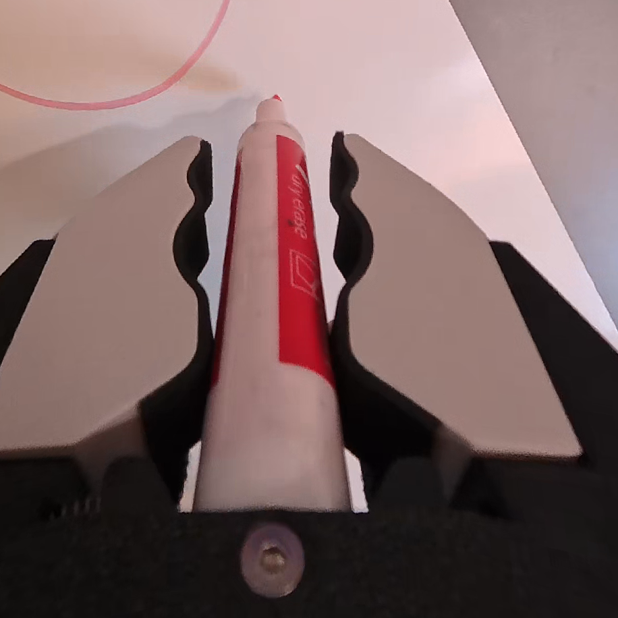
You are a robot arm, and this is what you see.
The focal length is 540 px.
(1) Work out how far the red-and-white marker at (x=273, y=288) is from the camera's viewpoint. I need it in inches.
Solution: 3
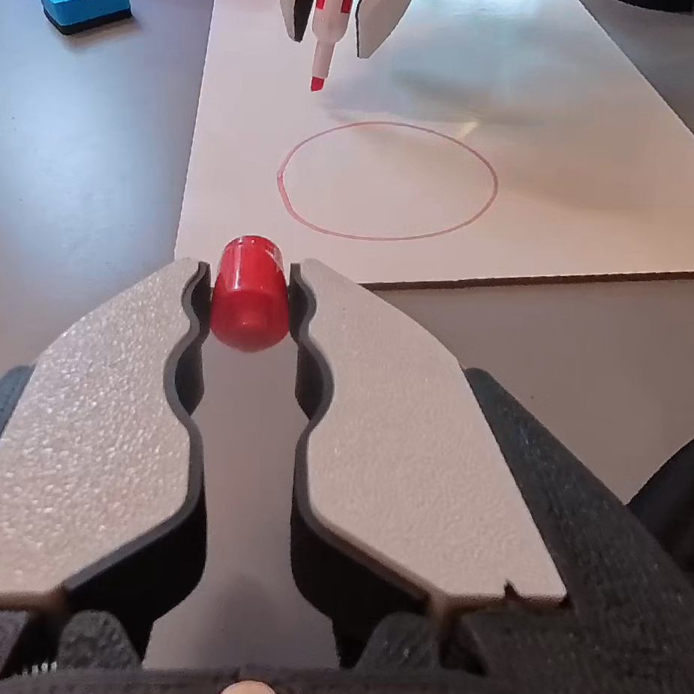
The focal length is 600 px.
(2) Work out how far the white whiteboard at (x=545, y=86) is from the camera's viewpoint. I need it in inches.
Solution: 13
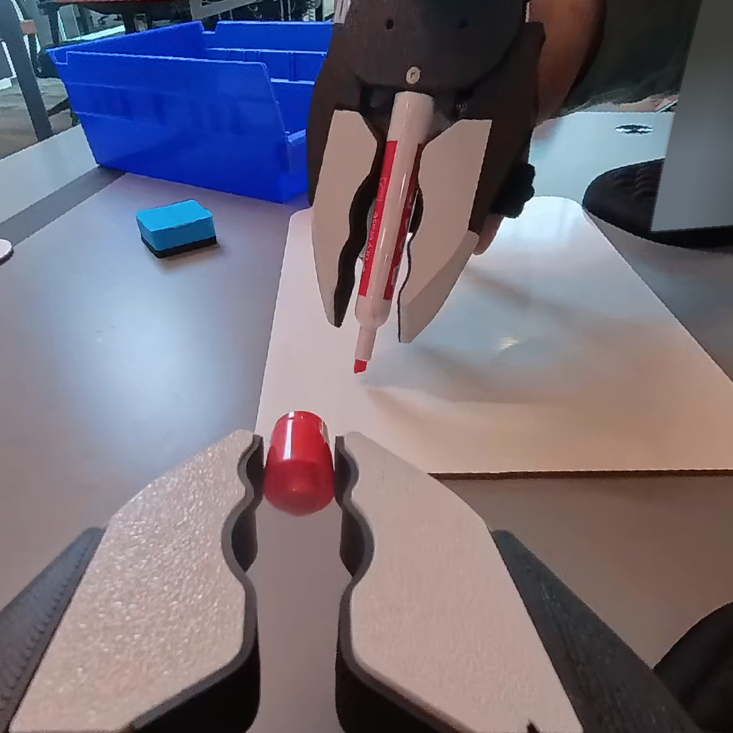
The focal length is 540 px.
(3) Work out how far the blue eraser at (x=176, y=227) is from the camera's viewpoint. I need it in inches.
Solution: 17
